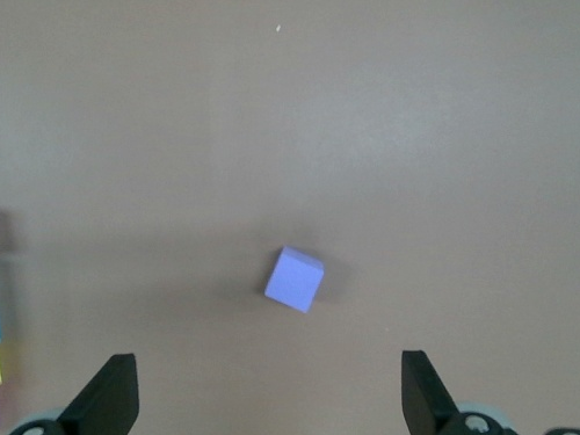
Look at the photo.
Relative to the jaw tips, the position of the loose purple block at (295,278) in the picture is higher.
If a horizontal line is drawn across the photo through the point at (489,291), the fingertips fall below it.
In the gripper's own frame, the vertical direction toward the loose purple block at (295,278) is down.
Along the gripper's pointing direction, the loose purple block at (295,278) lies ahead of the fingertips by 41.2 cm.
